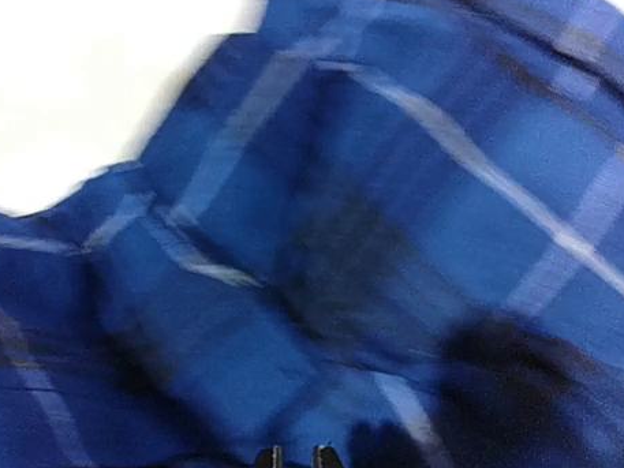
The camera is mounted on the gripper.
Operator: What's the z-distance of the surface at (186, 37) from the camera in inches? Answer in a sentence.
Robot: From the lens, the surface at (186, 37) is about 8.9 inches away.
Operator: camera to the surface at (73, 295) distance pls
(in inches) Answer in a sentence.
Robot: The surface at (73, 295) has a depth from the camera of 6.9 inches.
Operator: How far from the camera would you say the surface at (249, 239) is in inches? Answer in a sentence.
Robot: The surface at (249, 239) appears at a camera distance of 6.9 inches.
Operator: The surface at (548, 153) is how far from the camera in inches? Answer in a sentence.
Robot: The depth of the surface at (548, 153) is 5.3 inches.
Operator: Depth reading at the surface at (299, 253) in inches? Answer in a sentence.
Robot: Seen from the camera, the surface at (299, 253) lies at a depth of 6.7 inches.
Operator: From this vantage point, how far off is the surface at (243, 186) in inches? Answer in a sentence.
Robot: The camera is separated from the surface at (243, 186) by 6.9 inches.
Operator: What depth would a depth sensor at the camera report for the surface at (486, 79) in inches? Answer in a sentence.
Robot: The range from the camera to the surface at (486, 79) is 5.8 inches.
